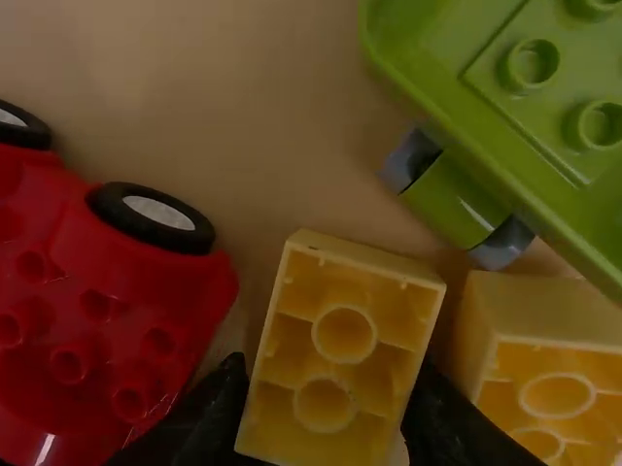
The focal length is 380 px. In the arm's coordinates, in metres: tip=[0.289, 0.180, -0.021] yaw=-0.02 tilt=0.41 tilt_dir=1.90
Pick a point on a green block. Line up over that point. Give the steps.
Green block: pixel (506, 107)
Spot straight below the gripper: (321, 374)
Error right in the picture ≈ 0.037 m
Error up in the picture ≈ 0.060 m
Picture right, in the arm's axes = (cos(yaw), sin(yaw)) = (cos(-0.02), sin(-0.02)) = (1.000, -0.020)
Picture up, in the arm's axes = (-sin(yaw), cos(yaw)) = (0.020, 1.000)
Move = error right × picture right + error up × picture up = 0.037 × (1.000, -0.020) + 0.060 × (0.020, 1.000) = (0.038, 0.059) m
Goal = tip + move = (0.289, 0.180) + (0.038, 0.059) = (0.327, 0.239) m
Length of the move = √(0.038² + 0.059²) = 0.070 m
Lined up before the move (within 0.02 m)? 0.070 ≥ 0.02, so no
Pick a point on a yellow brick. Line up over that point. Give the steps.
Yellow brick: pixel (346, 332)
Spot straight below the gripper: (321, 374)
Error right in the picture ≈ 0.008 m
Error up in the picture ≈ 0.016 m
Picture right, in the arm's axes = (cos(yaw), sin(yaw)) = (cos(-0.02), sin(-0.02)) = (1.000, -0.020)
Picture up, in the arm's axes = (-sin(yaw), cos(yaw)) = (0.020, 1.000)
Move = error right × picture right + error up × picture up = 0.008 × (1.000, -0.020) + 0.016 × (0.020, 1.000) = (0.008, 0.016) m
Goal = tip + move = (0.289, 0.180) + (0.008, 0.016) = (0.297, 0.196) m
Length of the move = √(0.008² + 0.016²) = 0.018 m
Lined up before the move (within 0.02 m)? 0.018 < 0.02, so yes
